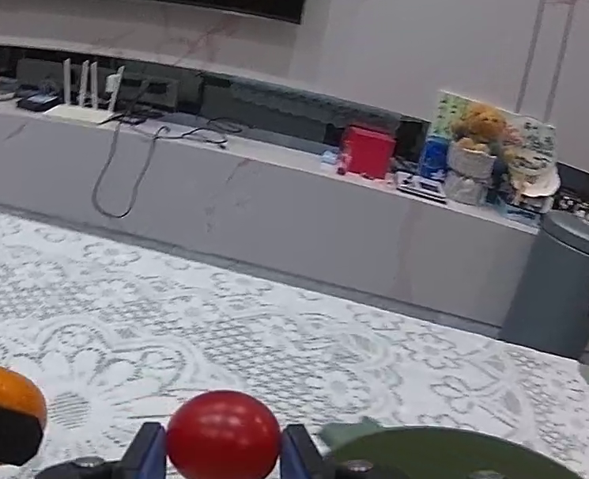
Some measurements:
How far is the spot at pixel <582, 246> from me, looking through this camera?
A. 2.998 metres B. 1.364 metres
B
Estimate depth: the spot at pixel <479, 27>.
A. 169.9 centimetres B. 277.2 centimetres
A
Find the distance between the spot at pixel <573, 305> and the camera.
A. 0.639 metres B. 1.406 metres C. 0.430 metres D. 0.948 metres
B
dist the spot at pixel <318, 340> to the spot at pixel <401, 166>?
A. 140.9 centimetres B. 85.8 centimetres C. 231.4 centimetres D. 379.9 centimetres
A
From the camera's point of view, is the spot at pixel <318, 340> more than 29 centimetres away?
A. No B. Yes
B
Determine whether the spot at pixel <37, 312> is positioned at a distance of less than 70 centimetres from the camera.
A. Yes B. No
A
